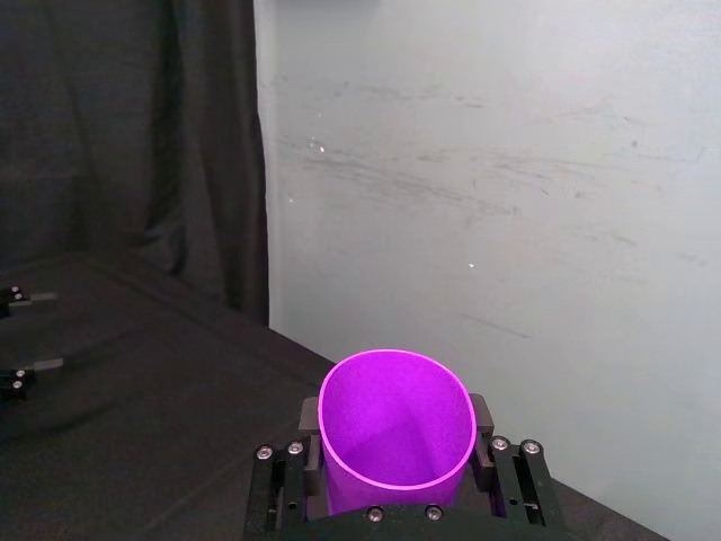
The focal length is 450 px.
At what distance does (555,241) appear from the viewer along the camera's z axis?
602mm

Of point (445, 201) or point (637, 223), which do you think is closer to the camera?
point (637, 223)

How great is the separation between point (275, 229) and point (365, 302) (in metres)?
0.27

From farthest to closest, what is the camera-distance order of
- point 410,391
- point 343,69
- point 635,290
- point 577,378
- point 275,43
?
1. point 275,43
2. point 343,69
3. point 577,378
4. point 635,290
5. point 410,391

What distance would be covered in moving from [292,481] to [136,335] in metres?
0.48

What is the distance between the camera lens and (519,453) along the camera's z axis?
6.02 inches

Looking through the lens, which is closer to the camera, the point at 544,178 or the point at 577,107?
the point at 577,107

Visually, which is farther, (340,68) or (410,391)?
(340,68)

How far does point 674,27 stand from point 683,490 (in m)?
0.57

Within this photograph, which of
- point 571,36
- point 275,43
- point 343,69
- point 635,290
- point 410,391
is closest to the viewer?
point 410,391

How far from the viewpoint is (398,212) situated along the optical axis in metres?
0.75

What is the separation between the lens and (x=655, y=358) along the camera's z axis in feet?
1.85

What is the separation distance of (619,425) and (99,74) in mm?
948

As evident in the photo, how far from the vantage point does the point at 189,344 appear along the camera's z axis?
0.54 m

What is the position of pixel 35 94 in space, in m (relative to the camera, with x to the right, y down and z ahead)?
(-0.495, -0.276, 0.660)

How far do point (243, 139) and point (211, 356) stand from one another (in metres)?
0.49

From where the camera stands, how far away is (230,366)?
0.50 meters

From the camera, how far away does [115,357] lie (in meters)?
0.50

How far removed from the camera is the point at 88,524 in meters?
0.32

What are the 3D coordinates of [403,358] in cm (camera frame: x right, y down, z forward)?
(1.6, 3.3, 18.2)

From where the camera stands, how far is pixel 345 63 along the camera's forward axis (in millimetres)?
728

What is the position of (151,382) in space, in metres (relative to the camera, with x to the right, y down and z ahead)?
(-0.225, 0.111, 0.466)

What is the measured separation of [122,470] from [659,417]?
0.63 meters
